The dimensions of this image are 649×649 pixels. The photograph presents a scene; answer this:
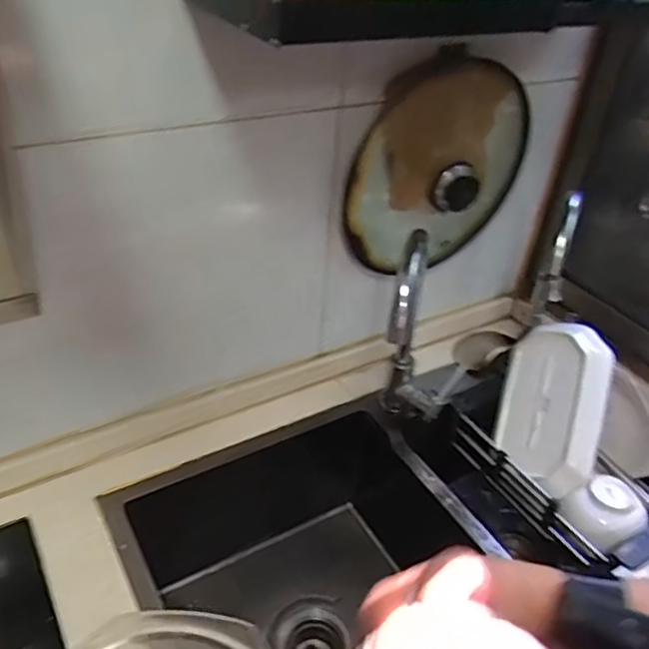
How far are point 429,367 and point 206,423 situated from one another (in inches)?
15.64

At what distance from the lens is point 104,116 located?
25.26 inches

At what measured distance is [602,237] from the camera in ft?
3.860

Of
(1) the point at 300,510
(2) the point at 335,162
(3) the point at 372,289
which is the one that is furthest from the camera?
(1) the point at 300,510

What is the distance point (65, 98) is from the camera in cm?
60.8

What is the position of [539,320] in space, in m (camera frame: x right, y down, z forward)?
(0.349, -0.007, 1.022)

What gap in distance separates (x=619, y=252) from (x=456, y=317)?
0.316 m

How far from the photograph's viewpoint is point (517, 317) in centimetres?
120.8

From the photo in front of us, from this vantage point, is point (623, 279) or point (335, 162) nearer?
point (335, 162)

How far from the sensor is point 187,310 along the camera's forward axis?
2.836 ft

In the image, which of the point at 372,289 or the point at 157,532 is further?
the point at 157,532

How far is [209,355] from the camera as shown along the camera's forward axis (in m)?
0.917

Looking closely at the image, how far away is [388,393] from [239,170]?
1.313 feet

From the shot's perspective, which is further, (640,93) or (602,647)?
(640,93)

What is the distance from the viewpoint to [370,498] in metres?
0.990

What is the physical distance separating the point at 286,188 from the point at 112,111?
0.863 feet

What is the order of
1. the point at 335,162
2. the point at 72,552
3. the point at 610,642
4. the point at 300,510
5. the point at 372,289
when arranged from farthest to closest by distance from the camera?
the point at 300,510
the point at 372,289
the point at 335,162
the point at 72,552
the point at 610,642

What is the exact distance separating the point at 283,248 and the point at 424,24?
34.6 centimetres

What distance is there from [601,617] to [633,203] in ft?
2.963

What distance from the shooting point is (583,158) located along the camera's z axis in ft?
3.301

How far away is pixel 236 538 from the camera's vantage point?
1131 mm

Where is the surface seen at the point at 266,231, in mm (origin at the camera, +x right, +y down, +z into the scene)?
(-80, -128, 866)

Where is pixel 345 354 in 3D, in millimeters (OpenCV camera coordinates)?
(34, 48, 987)
